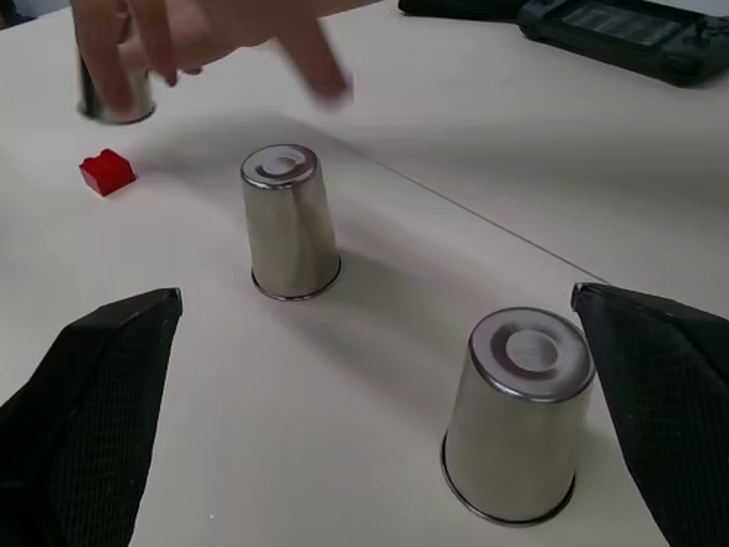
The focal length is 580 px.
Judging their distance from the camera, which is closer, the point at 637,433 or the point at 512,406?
the point at 637,433

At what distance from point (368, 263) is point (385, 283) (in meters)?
0.020

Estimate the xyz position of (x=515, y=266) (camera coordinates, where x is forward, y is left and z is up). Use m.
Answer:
(0.359, -0.091, 0.004)

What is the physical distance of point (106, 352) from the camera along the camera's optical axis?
0.230ft

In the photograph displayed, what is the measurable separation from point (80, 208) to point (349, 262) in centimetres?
21.7

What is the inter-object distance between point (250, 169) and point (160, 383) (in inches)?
9.25

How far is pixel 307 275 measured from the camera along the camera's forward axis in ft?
1.119

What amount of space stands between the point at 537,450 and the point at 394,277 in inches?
6.27

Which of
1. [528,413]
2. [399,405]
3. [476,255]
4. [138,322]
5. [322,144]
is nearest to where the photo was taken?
[138,322]

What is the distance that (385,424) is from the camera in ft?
0.935

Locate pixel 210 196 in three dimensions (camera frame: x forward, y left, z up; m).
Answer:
(0.426, 0.115, 0.058)

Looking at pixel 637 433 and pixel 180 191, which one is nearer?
pixel 637 433

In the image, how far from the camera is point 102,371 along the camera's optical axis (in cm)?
6.8

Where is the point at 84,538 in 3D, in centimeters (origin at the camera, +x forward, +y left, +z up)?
(6.3, 3.1, -3.0)

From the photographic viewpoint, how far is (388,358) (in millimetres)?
313

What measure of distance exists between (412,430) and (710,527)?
21.6cm

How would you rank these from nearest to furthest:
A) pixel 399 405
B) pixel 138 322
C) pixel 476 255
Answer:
pixel 138 322
pixel 399 405
pixel 476 255

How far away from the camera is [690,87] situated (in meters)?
0.511

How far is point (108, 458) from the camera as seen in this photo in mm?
69

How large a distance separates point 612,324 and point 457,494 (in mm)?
184

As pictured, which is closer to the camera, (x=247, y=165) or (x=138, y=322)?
(x=138, y=322)

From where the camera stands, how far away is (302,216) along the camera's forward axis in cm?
31.9

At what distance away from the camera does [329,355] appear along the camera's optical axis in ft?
1.038
